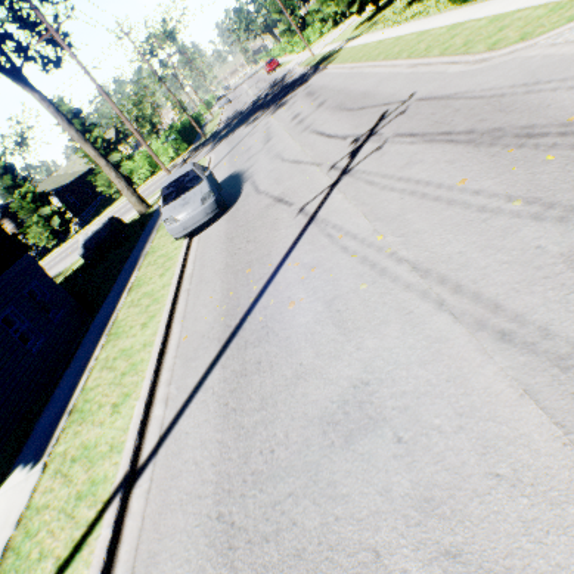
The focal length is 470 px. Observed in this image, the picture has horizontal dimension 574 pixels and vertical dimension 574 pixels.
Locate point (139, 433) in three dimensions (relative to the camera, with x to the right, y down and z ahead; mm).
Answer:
(-2107, 2012, 6908)

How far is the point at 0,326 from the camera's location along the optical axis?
48.4ft

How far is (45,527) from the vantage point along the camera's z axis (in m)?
6.44

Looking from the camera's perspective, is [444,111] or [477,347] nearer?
[477,347]

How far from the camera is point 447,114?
9203 millimetres

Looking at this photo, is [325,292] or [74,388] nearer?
[325,292]

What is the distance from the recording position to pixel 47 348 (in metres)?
16.2

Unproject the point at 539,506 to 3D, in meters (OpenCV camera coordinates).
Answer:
(1.55, 1.33, 3.22)

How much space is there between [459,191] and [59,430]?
7.87 m

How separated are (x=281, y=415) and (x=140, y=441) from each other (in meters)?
2.53

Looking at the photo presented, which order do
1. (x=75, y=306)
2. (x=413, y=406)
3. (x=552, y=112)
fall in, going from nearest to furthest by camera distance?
(x=413, y=406) → (x=552, y=112) → (x=75, y=306)

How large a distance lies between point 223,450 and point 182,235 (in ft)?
31.0

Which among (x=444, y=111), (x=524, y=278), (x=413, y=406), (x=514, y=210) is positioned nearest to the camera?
(x=413, y=406)

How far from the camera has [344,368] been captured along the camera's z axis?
17.5 ft

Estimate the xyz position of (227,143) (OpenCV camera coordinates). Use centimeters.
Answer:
(-365, -883, 2778)

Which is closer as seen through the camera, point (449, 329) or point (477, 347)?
point (477, 347)

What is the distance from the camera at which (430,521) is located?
11.7 feet

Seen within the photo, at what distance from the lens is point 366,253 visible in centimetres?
697

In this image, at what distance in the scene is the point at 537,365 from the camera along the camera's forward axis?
155 inches

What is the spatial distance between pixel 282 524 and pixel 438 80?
1084 cm

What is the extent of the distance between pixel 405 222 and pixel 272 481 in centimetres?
402

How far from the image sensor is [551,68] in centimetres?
790

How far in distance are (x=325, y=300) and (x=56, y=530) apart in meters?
4.46
